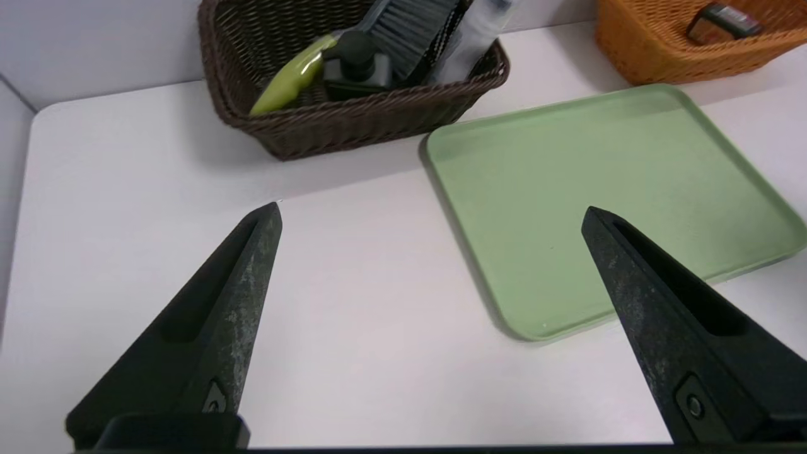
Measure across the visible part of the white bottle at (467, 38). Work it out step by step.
True size ≈ 3.8 cm
Edges: (455, 30), (487, 50)
Size in the image = sqrt((487 - 455)^2 + (50 - 30)^2) = 38 px
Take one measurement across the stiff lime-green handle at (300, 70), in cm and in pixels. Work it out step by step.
True size ≈ 10.9 cm
Edges: (257, 114), (334, 37)
Size in the image = sqrt((334 - 257)^2 + (114 - 37)^2) = 109 px
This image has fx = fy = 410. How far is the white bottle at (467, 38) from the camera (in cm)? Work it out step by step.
Distance = focal length * true size / size in the image = 410 * 3.8 / 38 = 41.0 cm
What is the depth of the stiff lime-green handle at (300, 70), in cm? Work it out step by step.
Distance = focal length * true size / size in the image = 410 * 10.9 / 109 = 41.0 cm
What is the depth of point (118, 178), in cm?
43.8
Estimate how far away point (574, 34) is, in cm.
61.4
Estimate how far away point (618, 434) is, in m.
0.340
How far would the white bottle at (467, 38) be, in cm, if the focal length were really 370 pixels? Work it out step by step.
Distance = focal length * true size / size in the image = 370 * 3.8 / 38 = 37.0 cm
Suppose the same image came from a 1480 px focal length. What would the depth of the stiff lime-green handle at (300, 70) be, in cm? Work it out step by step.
Distance = focal length * true size / size in the image = 1480 * 10.9 / 109 = 148.0 cm
